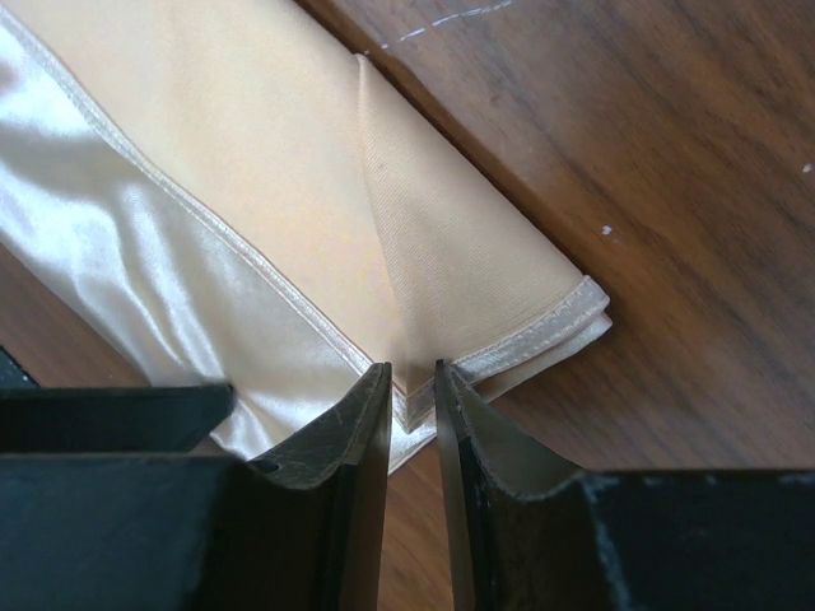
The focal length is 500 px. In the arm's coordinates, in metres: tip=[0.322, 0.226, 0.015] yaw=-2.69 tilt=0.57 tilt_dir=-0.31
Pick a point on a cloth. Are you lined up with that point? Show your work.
Cloth: pixel (222, 185)
Spot straight below the gripper: (415, 370)
Offset right in the image ≈ -0.069 m
Offset up in the image ≈ 0.047 m
Image right, in the arm's axes = (cos(yaw), sin(yaw)) = (cos(-2.69), sin(-2.69)) = (-0.900, -0.436)
Image up, in the arm's axes = (-sin(yaw), cos(yaw)) = (0.436, -0.900)
Move = offset right × image right + offset up × image up = -0.069 × (-0.900, -0.436) + 0.047 × (0.436, -0.900) = (0.083, -0.012) m
New position = tip + move = (0.322, 0.226) + (0.083, -0.012) = (0.405, 0.214) m
Length of the move = √(0.083² + (-0.012)²) = 0.084 m
Lined up (within 0.02 m)? 0.084 ≥ 0.02, so no
